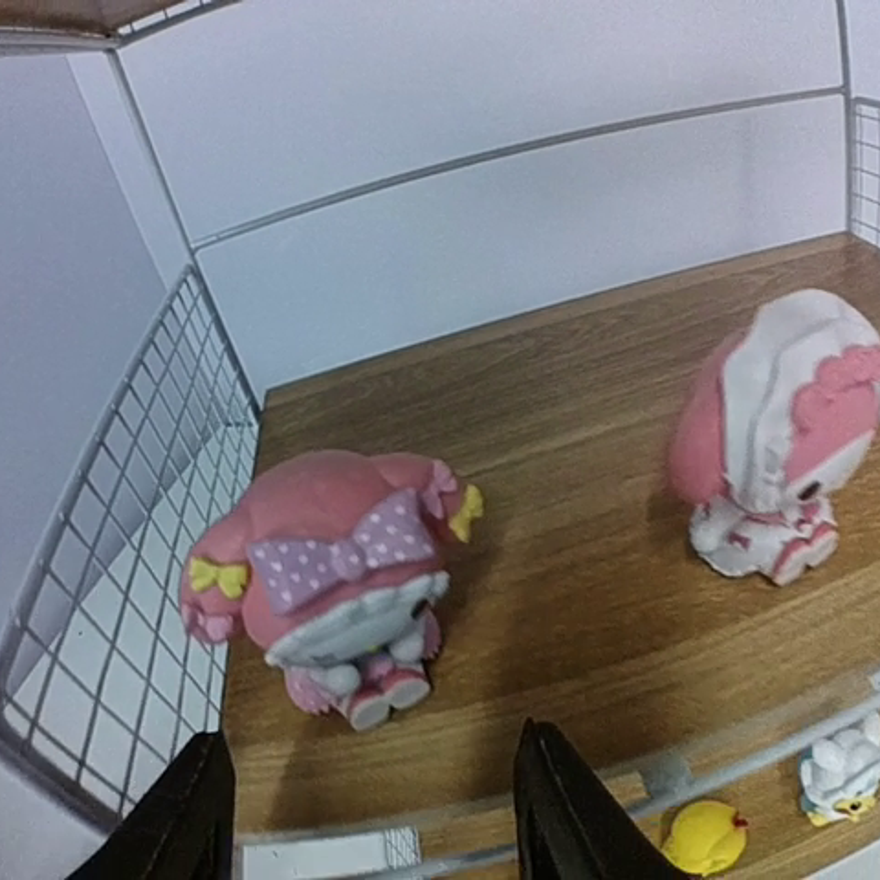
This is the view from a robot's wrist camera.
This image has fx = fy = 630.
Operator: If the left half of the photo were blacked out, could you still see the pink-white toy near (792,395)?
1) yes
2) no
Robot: 1
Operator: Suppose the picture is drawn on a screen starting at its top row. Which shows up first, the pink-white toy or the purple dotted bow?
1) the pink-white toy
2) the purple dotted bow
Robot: 1
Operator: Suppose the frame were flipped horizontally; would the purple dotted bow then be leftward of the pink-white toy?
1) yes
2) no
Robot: 2
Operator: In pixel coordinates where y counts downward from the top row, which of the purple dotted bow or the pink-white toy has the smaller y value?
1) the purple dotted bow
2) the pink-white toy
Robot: 2
